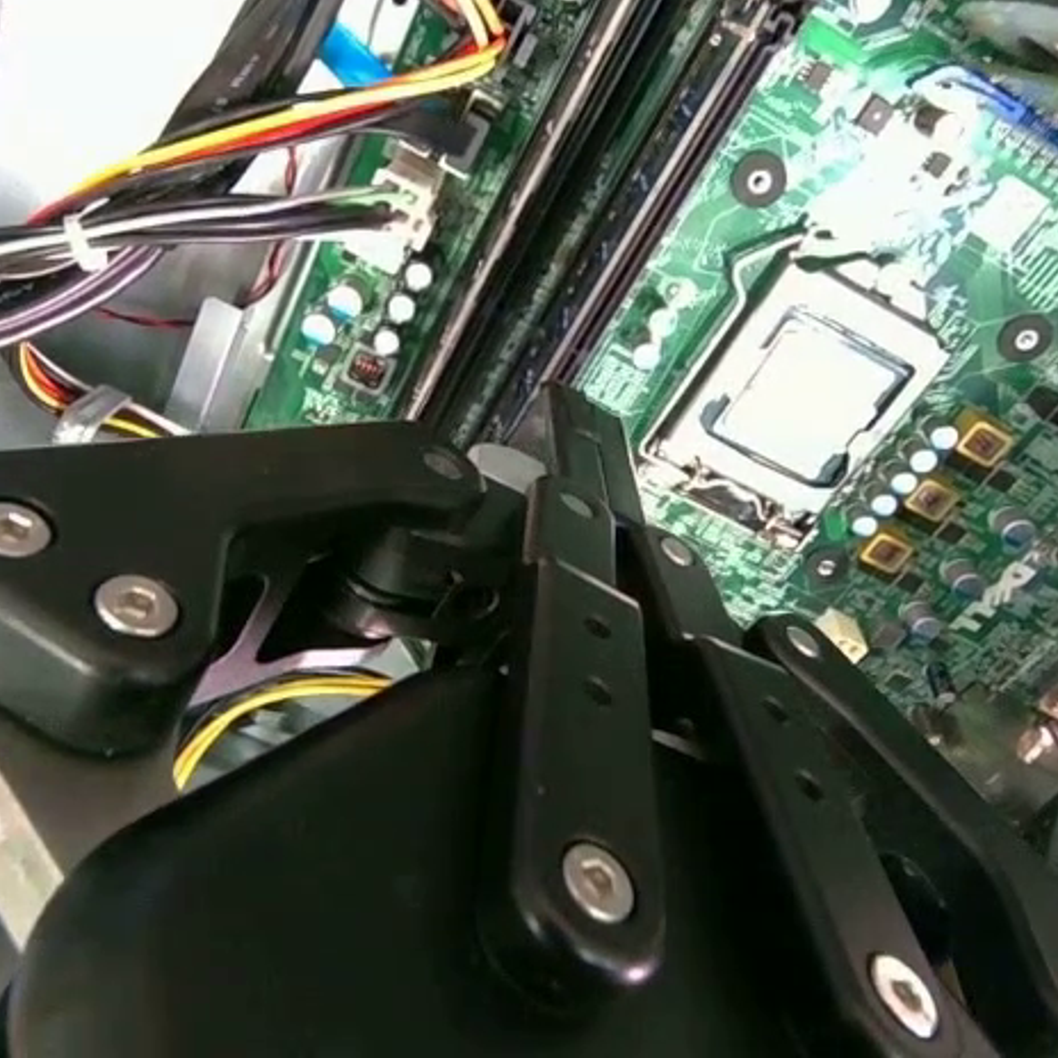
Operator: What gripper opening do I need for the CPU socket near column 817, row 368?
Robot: 4.8 cm
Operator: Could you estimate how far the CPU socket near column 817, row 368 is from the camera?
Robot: 21.2 cm
